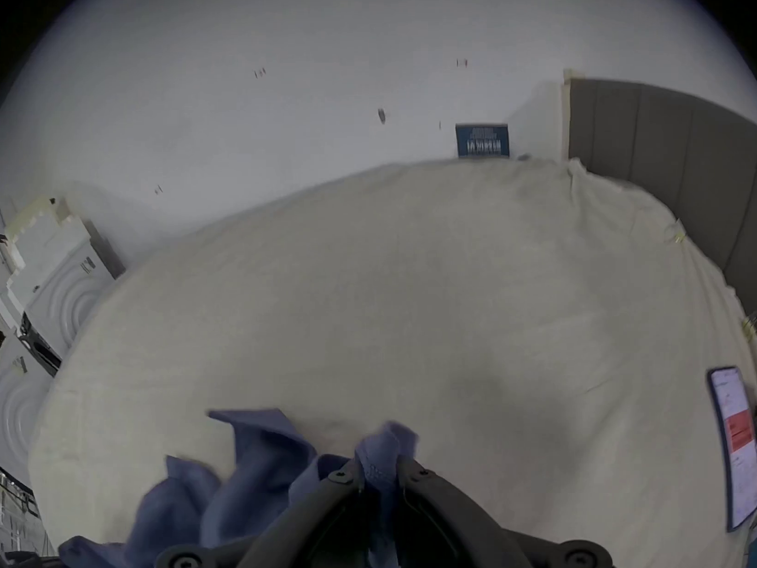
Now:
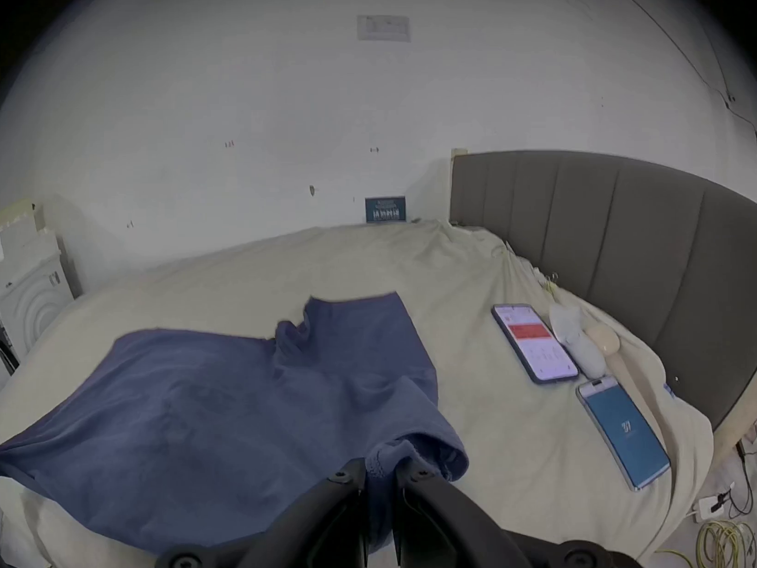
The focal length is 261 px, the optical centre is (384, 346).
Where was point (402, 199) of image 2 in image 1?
[504, 129]
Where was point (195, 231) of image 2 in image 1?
[237, 183]
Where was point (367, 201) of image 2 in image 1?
[459, 129]
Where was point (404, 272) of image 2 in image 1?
[574, 258]
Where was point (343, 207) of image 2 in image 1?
[427, 136]
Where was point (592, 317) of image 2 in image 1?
out of view
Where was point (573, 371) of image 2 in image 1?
out of view
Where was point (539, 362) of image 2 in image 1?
out of view
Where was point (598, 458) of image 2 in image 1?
out of view
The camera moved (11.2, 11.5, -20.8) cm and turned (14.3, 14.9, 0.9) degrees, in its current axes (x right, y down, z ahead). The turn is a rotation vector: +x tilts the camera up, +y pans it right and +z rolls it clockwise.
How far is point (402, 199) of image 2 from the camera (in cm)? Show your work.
In image 1: (504, 129)
Lens distortion: too large to triangulate
Depth ≈ 103.9 cm
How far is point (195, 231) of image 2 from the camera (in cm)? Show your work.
In image 1: (237, 183)
Lens distortion: too large to triangulate
Depth ≈ 92.9 cm
